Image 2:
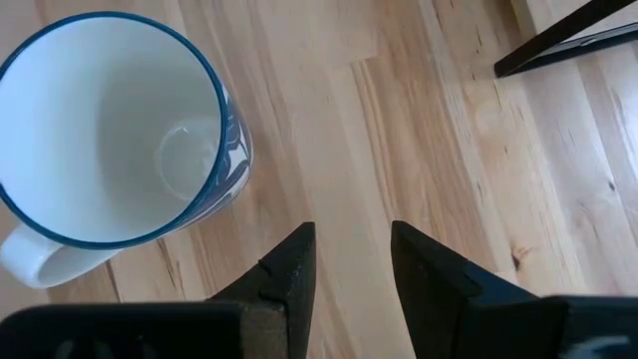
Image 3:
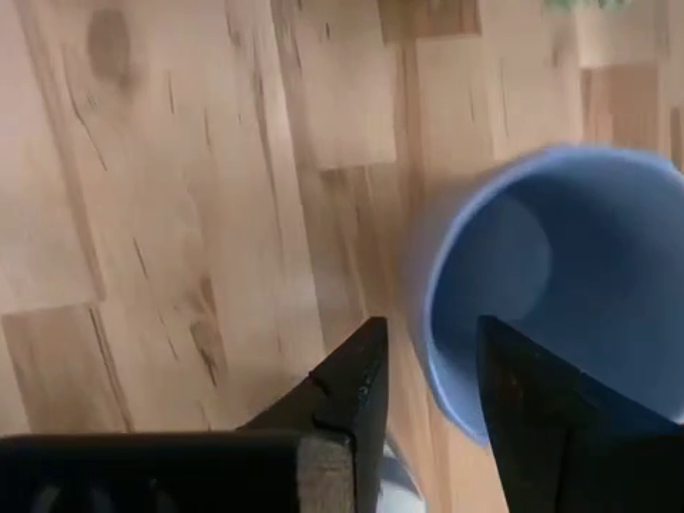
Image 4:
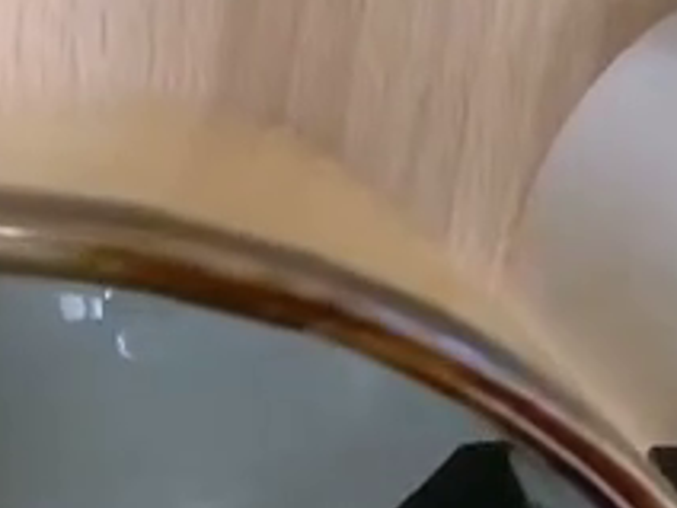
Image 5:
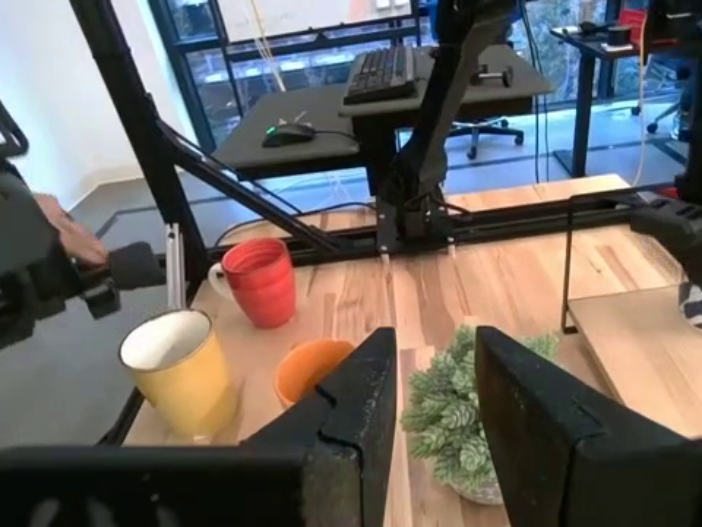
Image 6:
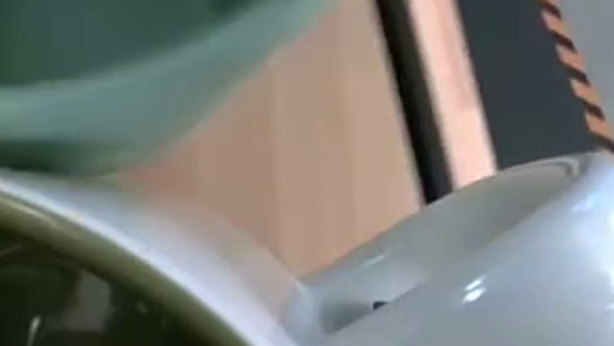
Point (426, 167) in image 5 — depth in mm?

656mm.

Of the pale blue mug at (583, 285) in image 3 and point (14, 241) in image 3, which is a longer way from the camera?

Point (14, 241) in image 3.

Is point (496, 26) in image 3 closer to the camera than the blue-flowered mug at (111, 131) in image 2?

No.

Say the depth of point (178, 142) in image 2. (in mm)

220mm.

